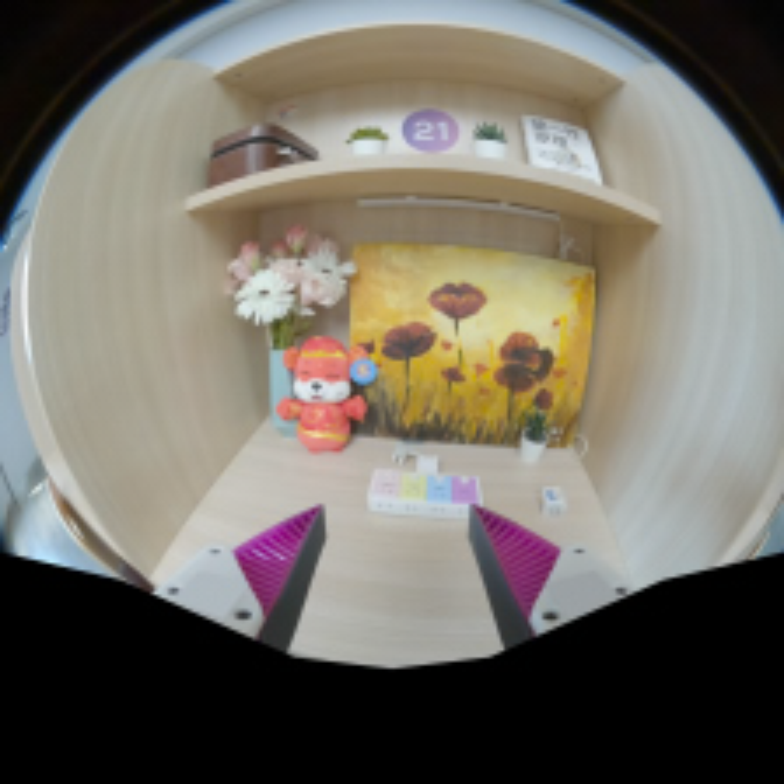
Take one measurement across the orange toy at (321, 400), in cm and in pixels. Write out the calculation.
Physical span ~ 22.0 cm
Endpoints: (318, 450), (326, 338)
Span in pixels = sqrt((326 - 318)**2 + (450 - 338)**2) = 112 px
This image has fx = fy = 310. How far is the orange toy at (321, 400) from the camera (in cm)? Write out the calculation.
Depth = focal length * physical span / span in pixels = 310 * 22.0 / 112 = 60.9 cm
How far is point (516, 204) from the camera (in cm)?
47.2
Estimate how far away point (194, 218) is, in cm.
37.7
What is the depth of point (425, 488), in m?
0.478
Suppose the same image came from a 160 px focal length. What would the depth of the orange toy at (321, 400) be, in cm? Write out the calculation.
Depth = focal length * physical span / span in pixels = 160 * 22.0 / 112 = 31.4 cm
